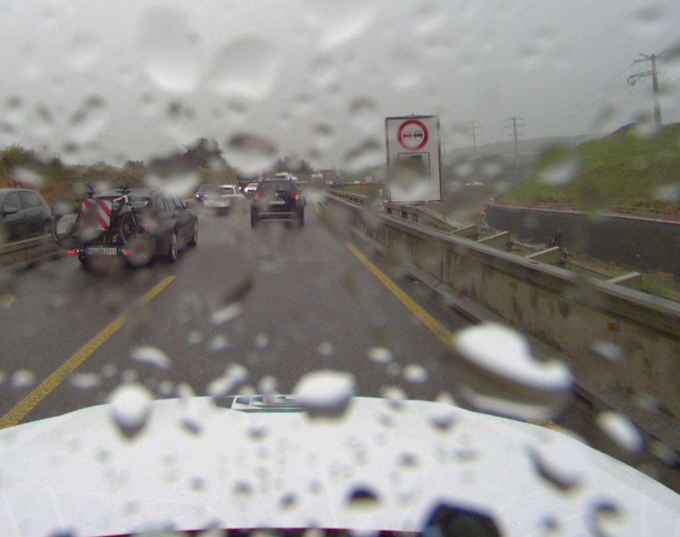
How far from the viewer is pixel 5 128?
816 centimetres

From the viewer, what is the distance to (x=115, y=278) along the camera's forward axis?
8.94 meters

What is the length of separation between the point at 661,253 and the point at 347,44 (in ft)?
215

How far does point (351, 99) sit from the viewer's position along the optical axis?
43.9 feet

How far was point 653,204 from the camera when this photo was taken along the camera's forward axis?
258 feet

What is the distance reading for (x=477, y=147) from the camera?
1350 centimetres

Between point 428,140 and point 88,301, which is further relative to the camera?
point 428,140

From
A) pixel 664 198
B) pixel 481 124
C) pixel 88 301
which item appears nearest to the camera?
pixel 88 301

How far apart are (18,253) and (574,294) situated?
25.3ft

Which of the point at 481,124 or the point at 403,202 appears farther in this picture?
the point at 403,202

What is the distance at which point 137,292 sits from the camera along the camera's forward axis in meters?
9.09

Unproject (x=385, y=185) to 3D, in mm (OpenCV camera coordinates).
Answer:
(990, -1922, 13745)

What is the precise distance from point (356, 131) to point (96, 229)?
22.6 feet

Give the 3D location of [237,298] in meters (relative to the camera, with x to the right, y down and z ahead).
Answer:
(-1.39, 0.39, 7.64)

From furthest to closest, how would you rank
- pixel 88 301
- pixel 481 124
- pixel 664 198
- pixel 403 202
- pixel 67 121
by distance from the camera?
1. pixel 664 198
2. pixel 403 202
3. pixel 481 124
4. pixel 67 121
5. pixel 88 301

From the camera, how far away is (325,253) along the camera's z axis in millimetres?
13941

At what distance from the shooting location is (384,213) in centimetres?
1385

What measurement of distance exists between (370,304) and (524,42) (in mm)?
6662

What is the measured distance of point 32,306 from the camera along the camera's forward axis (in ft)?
28.0

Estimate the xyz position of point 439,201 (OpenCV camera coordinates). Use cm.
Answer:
(220, -157, 1380)

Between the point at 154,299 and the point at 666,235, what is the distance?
69.9m

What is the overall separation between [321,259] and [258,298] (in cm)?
627

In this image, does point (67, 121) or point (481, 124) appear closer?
point (67, 121)
